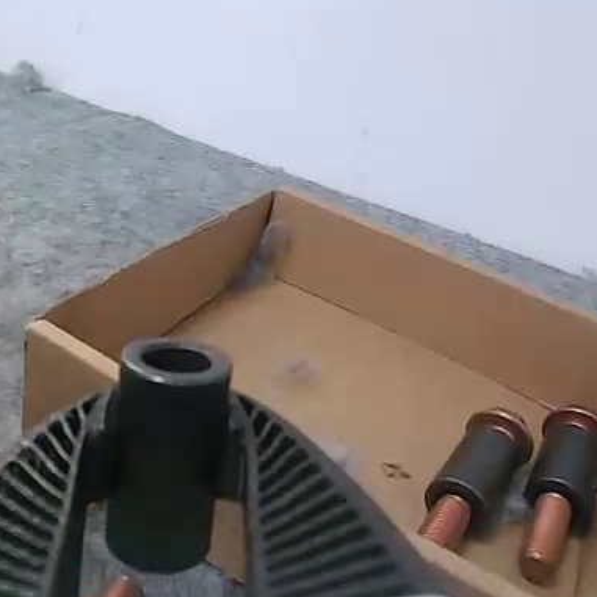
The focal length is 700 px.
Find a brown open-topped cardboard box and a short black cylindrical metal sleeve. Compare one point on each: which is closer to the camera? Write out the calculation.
Brown open-topped cardboard box: at (118, 331), depth ≈ 23.1 cm
Short black cylindrical metal sleeve: at (166, 463), depth ≈ 11.1 cm
Compare the depths: 11.1 < 23.1
Closer to the camera: short black cylindrical metal sleeve
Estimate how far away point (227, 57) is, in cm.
43.4
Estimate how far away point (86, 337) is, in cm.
21.5
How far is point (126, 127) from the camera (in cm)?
46.3
